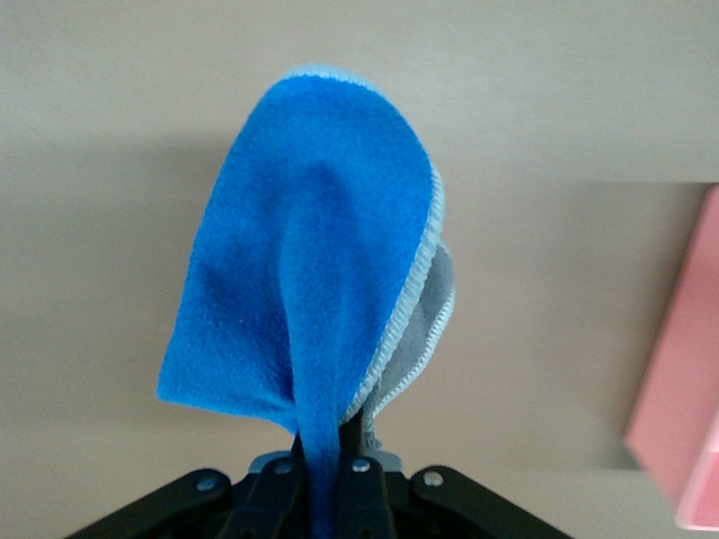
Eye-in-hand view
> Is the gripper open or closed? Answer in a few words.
Closed, gripping something
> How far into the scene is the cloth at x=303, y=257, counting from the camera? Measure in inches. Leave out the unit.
5.9
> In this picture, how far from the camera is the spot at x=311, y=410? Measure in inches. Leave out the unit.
5.1
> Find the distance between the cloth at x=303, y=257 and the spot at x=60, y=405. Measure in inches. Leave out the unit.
17.9
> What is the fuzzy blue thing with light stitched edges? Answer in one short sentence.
It is a cloth.
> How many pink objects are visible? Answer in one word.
One
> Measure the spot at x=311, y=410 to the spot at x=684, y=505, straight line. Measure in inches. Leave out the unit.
18.1
